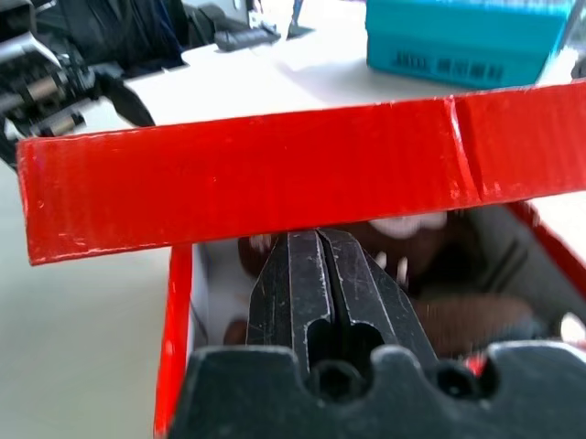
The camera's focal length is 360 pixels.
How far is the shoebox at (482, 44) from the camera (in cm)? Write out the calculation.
Physical size ≈ 21.6 cm
Endpoints: (368, 44), (559, 44)
Apparent size = 559 - 368 = 191 px
Depth = focal length × physical size / apparent size = 360 × 21.6 / 191 = 40.7 cm
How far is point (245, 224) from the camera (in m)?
0.088
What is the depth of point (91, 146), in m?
0.088
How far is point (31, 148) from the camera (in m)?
0.089
